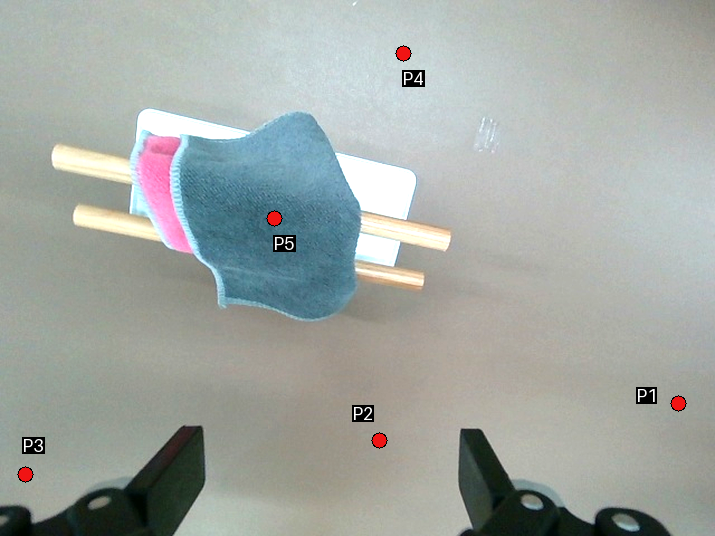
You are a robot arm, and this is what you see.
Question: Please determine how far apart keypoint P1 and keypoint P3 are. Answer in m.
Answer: Somewhere around 0.738m.

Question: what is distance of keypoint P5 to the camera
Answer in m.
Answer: 0.262m or so.

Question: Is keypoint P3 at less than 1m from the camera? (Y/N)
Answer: Y

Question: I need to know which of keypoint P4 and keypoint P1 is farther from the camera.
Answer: Keypoint P1.

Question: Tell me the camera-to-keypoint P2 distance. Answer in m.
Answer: About 0.483m from the camera.

